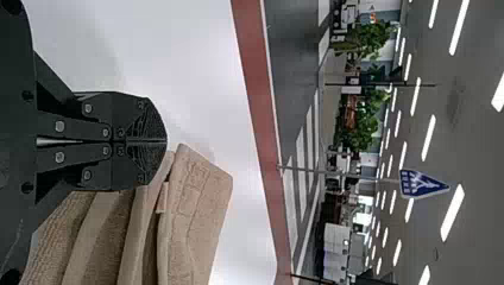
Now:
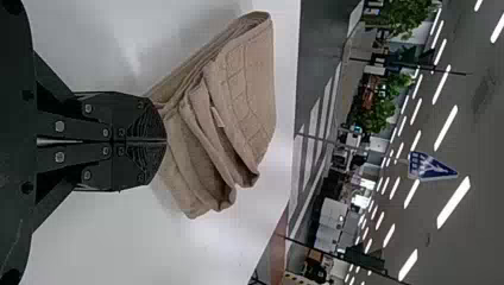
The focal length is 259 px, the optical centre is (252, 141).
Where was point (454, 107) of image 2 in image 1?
[432, 116]
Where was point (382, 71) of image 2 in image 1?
[358, 90]
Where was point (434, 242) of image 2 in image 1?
[442, 256]
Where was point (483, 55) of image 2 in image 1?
[446, 66]
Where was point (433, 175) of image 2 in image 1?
[425, 191]
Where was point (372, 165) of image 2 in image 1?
[367, 181]
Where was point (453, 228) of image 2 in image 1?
[457, 241]
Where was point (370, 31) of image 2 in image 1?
[340, 55]
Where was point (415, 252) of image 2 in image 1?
[426, 269]
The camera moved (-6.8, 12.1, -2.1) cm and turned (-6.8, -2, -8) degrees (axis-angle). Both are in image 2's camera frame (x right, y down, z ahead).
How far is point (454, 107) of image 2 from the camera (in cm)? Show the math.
In image 1: (432, 116)
Lens distortion: small
Corrected for the turn = (432, 116) rotated by (6.8, 2, 8) degrees = (452, 111)
Parallax in y = 111 - 107 = 4 px, too small to triangulate
Depth by eye ≈ 596.3 cm
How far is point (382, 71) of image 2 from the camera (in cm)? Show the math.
In image 1: (358, 90)
Lens distortion: small
Corrected for the turn = (358, 90) rotated by (6.8, 2, 8) degrees = (380, 73)
Parallax in x = 380 - 382 = -2 px, too small to triangulate
Depth by eye ≈ 1204.1 cm
